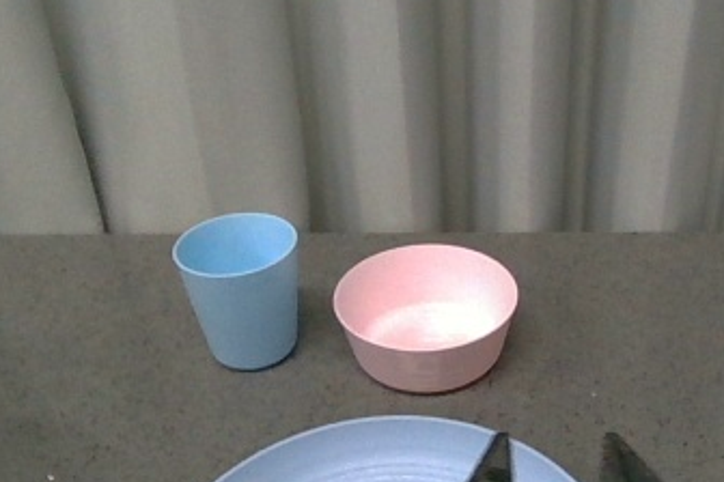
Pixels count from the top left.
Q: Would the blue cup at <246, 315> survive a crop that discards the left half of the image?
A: No.
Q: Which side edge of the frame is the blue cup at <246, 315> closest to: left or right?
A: Left.
